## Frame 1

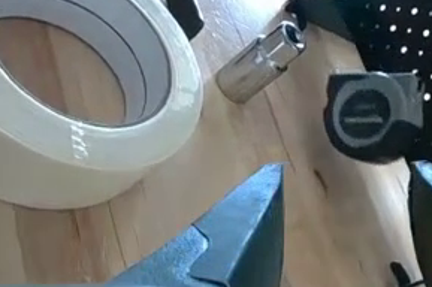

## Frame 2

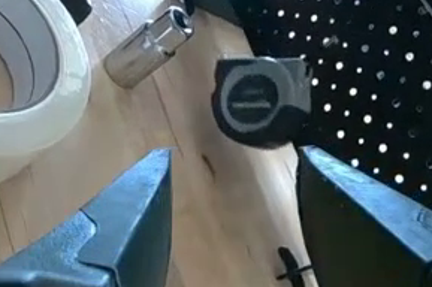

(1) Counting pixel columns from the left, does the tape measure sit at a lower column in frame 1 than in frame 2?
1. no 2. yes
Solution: 1.
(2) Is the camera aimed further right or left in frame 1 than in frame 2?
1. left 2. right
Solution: 1.
